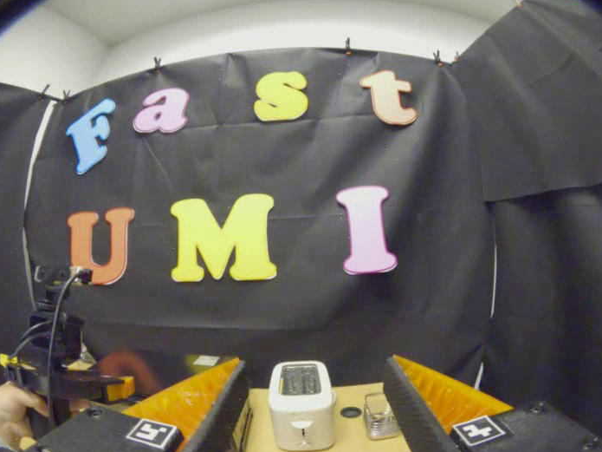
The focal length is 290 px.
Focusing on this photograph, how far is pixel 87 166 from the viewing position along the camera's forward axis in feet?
2.852

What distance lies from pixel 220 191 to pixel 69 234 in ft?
2.179

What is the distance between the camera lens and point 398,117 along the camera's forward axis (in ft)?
2.991

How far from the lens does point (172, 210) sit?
90.0 centimetres

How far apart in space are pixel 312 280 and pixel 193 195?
0.520 metres

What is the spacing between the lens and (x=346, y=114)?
3.055 feet

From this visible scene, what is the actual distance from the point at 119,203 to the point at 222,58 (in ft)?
2.637

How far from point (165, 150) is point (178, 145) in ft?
0.187

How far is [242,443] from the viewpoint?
39.0cm

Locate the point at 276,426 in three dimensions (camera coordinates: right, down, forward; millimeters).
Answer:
(-49, 426, 396)

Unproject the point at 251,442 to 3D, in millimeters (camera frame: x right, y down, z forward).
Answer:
(-113, 528, 420)

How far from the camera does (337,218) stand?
887 mm

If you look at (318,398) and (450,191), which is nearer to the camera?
(318,398)

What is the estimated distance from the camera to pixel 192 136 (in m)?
0.929

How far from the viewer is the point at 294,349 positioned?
829 millimetres

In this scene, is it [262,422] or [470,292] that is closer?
[262,422]

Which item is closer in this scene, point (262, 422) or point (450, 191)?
point (262, 422)

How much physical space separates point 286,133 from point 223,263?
54.6 cm

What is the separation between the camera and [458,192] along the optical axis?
0.851 meters

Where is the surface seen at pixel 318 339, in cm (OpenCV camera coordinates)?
(5.6, 41.7, 83.4)

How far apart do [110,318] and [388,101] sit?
1381 millimetres
